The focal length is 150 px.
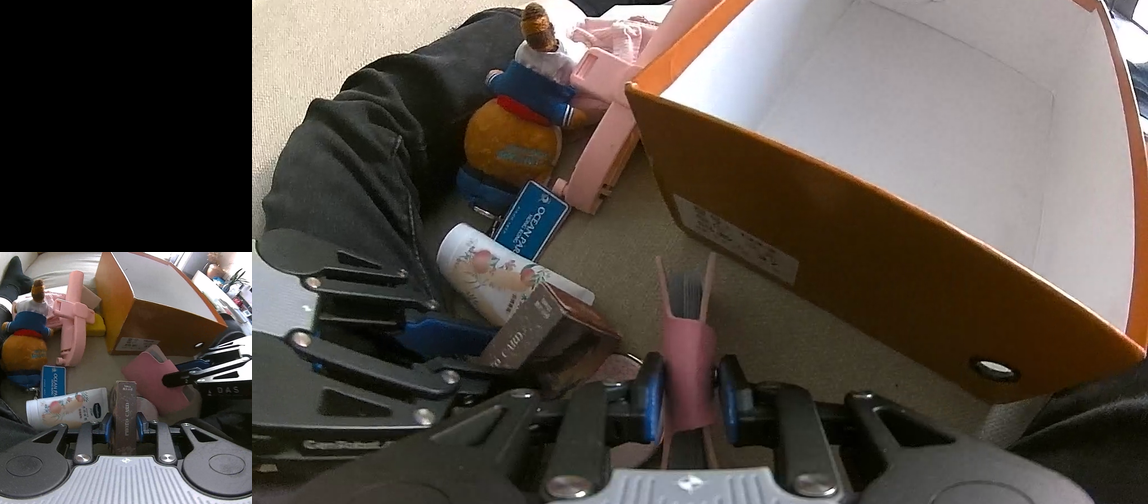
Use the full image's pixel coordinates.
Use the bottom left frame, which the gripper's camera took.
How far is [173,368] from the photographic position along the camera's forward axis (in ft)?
0.62

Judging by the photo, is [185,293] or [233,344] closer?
[233,344]

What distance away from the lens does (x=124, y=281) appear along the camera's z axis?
0.16m

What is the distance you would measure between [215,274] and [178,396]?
2.69 m

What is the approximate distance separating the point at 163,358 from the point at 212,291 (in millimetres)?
2509

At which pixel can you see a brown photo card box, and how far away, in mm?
(126, 407), 138 mm

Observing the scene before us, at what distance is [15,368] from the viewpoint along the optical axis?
0.14 meters

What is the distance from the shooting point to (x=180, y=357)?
12.06 inches

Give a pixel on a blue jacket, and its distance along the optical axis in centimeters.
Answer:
(29, 321), 14.1 centimeters

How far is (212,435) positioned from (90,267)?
526mm

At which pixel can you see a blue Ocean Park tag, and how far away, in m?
(53, 381), 0.184 m

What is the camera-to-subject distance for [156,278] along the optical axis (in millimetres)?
368

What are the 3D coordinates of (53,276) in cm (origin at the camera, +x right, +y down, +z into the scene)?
(-21.1, -29.7, 30.1)

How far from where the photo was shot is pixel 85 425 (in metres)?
0.10

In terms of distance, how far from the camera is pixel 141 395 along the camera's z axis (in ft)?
0.74

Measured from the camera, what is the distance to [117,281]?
0.614 feet

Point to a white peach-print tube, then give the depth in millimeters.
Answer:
(66, 407), 166 millimeters

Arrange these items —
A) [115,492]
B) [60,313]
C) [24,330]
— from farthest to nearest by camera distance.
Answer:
[60,313], [24,330], [115,492]

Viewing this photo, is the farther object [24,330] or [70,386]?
[70,386]

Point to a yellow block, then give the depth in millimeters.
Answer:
[96, 326], 231 millimeters

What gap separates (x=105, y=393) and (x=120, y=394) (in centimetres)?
7.0

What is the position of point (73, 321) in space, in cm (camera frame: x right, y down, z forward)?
(-7.7, -8.3, 18.9)

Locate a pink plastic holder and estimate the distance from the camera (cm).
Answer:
[74, 325], 18.6 cm
